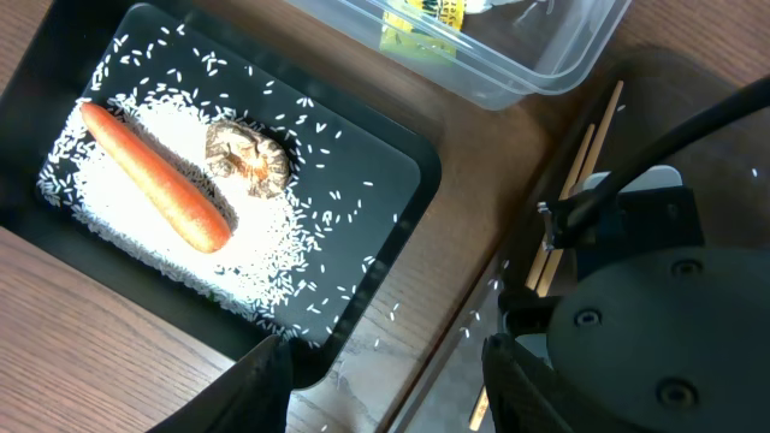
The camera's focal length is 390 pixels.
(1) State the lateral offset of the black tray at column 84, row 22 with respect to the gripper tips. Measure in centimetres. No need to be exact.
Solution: Approximately 21 cm to the left.
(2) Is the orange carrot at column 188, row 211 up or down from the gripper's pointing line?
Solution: It's down in the gripper's frame.
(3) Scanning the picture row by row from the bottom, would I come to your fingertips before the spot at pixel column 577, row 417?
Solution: No.
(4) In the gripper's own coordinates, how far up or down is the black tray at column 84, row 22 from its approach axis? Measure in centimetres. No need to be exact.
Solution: The gripper should go 8 cm up.
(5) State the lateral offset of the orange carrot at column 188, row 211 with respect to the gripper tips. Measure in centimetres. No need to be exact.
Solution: Approximately 13 cm to the left.
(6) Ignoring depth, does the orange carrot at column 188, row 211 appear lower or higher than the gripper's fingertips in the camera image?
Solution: In the camera image, the orange carrot at column 188, row 211 appears higher than the gripper's fingertips.
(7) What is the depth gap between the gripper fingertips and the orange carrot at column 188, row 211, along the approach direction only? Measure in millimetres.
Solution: Estimated 165 mm.
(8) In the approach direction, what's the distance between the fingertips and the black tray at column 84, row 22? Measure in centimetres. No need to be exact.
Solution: Something like 23 cm.
